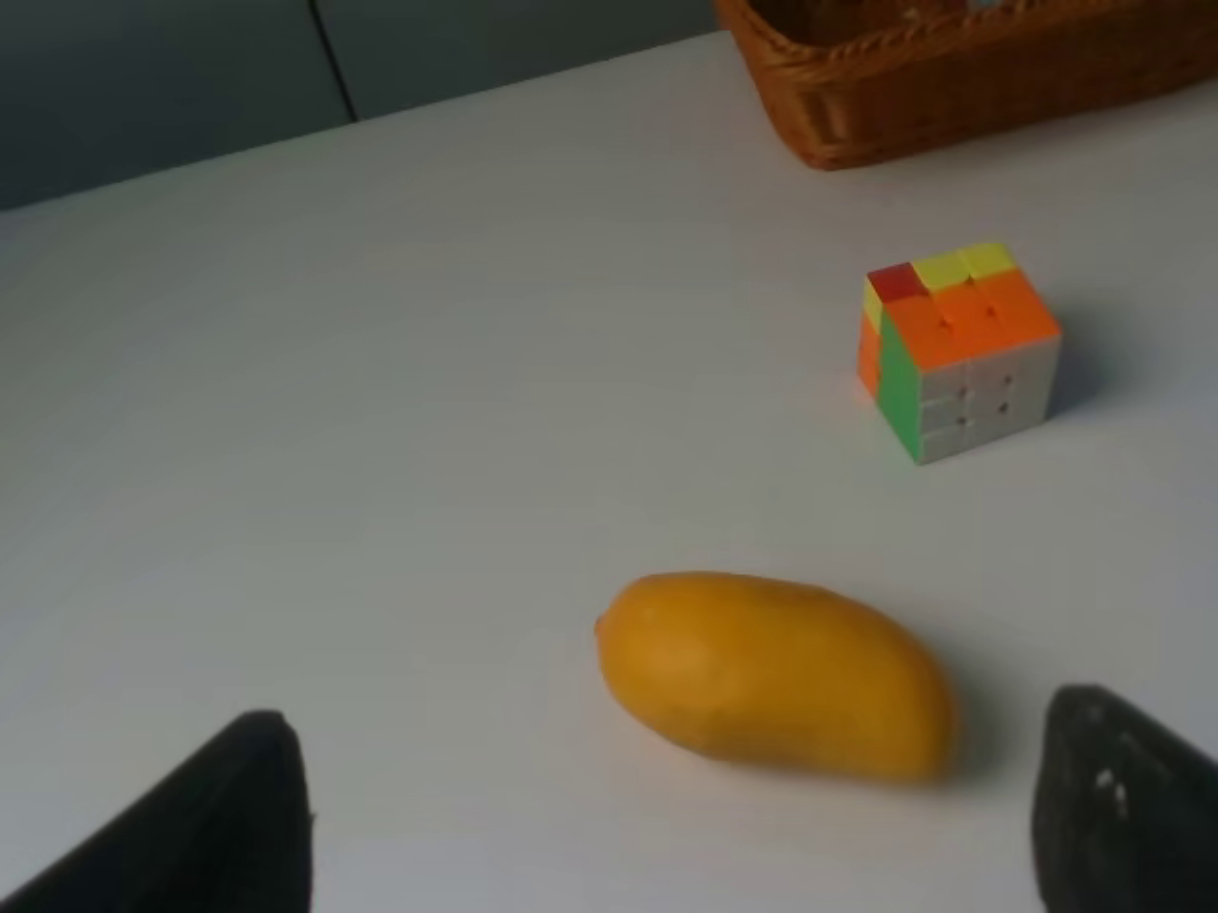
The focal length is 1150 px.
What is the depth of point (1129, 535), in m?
0.444
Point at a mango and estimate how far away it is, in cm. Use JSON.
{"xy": [754, 670], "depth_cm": 36.5}
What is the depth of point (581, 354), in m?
0.540
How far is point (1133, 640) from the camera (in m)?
0.417
